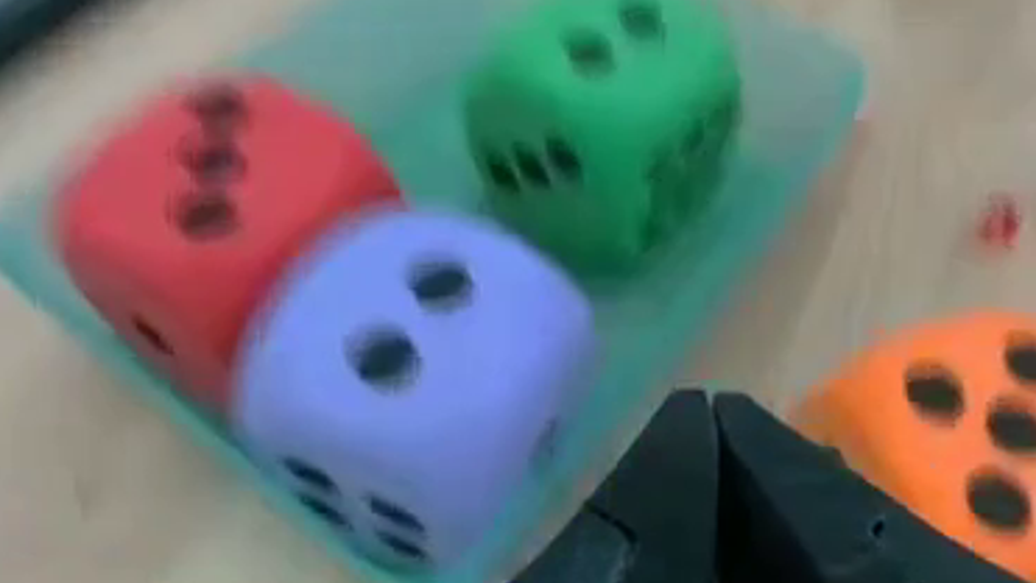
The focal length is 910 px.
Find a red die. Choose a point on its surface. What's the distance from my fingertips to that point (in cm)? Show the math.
Where the fingertips would meet: at (708, 424), depth ≈ 11.0 cm
Red die: at (235, 168), depth ≈ 26.5 cm
Ahead = object depth - fingertip depth = 26.5 - 11.0 = 15.5 cm
Right of the fingertips ≈ -12.5 cm
Down from the fingertips ≈ -4.8 cm
Distance = √(ahead² + right² + down²) = √(15.5² + (-12.5)² + (-4.8)²) = 20.5 cm
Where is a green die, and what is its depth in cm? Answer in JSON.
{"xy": [607, 76], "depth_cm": 30.3}
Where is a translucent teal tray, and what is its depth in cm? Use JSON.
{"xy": [378, 48], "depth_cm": 37.8}
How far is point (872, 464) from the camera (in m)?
0.239
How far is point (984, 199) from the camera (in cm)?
39.8
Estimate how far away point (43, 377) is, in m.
0.308
